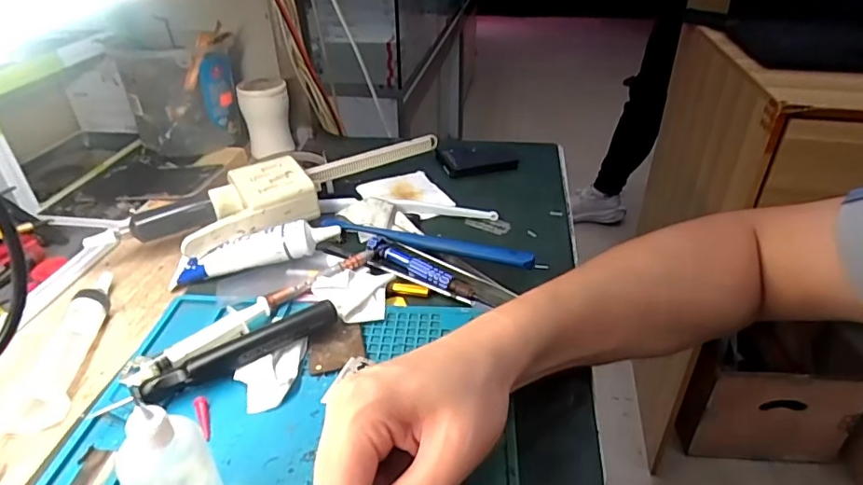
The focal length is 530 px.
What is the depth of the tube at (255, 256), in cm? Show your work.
Edges: (175, 270), (341, 230)
True size across the view ≈ 13.8 cm
Apparent size = √((341 - 175)² + (270 - 230)²) = 171 px
Distance = focal length · true size / apparent size = 530 · 13.8 / 171 = 42.8 cm
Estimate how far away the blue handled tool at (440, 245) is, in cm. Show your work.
Edges: (320, 223), (535, 261)
True size across the view ≈ 18.3 cm
Apparent size = √((535 - 320)² + (261 - 223)²) = 218 px
Distance = focal length · true size / apparent size = 530 · 18.3 / 218 = 44.5 cm
